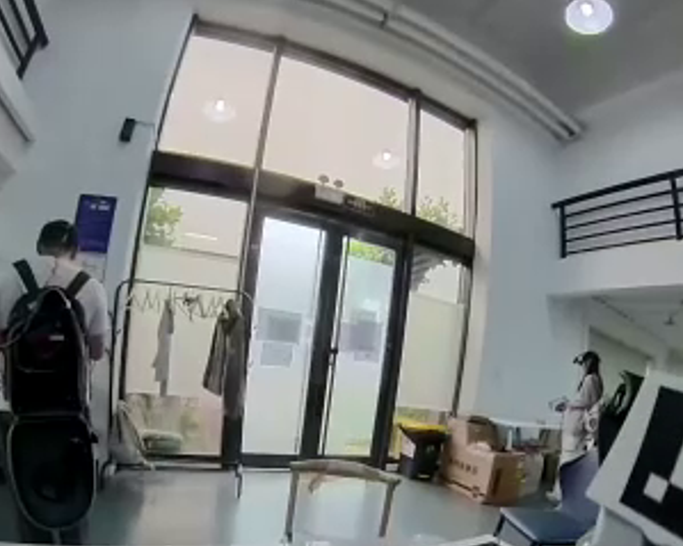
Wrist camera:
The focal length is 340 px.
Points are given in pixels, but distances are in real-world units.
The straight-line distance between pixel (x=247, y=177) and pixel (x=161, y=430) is 7.5 feet.
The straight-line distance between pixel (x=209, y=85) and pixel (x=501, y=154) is 10.7 feet.
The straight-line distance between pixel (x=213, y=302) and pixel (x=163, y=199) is 3.3 feet.
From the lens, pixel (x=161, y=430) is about 7.7 feet away.
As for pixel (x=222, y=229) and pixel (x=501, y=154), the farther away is pixel (x=501, y=154).
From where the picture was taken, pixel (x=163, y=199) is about 9.3 feet away.
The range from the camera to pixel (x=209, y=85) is 10.5 feet.
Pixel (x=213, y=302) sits 8.7 feet from the camera.
